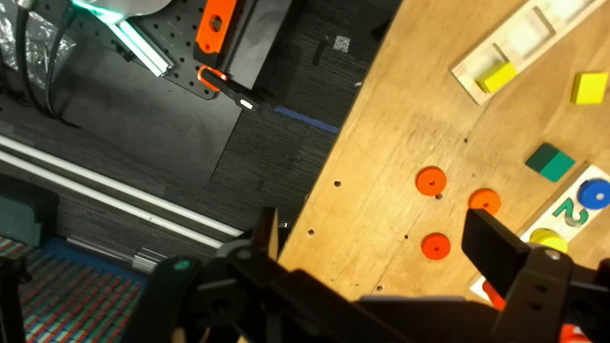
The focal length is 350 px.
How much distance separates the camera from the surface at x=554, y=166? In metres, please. ~0.396 metres
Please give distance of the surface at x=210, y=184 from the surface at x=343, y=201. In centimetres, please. ~104.3 centimetres
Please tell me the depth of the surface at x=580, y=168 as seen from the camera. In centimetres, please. ~42.7 centimetres
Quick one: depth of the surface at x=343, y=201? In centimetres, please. ~46.4 centimetres
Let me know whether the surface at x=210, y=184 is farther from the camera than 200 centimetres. no
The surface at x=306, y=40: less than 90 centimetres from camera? no
